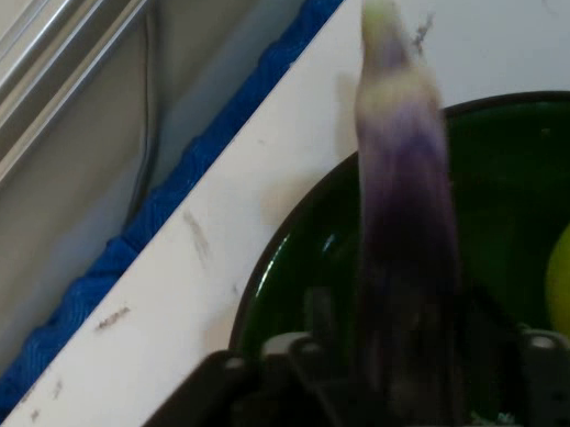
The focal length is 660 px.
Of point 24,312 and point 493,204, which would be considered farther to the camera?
point 24,312

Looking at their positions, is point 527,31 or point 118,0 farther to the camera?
point 118,0

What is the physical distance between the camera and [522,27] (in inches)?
11.08

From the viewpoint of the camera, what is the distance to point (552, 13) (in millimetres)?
279

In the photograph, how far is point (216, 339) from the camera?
28.8 cm

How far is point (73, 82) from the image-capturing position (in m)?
0.374

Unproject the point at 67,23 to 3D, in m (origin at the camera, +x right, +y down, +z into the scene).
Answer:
(-0.114, -0.100, 0.349)

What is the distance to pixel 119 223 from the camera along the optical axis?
551mm

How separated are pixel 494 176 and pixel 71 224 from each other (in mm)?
339

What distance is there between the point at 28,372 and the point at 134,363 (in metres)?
0.279

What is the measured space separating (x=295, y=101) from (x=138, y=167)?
10.09 inches

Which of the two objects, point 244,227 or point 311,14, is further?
point 311,14

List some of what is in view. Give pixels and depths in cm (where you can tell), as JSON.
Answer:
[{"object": "green plate", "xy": [300, 262], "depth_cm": 26.6}, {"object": "purple eggplant", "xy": [404, 218]}]

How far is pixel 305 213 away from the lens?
26.1 cm

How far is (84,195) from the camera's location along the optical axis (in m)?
0.487

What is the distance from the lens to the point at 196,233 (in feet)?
0.987

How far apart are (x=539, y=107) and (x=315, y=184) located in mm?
87

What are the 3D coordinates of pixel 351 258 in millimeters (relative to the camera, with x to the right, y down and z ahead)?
(27, 18, 270)
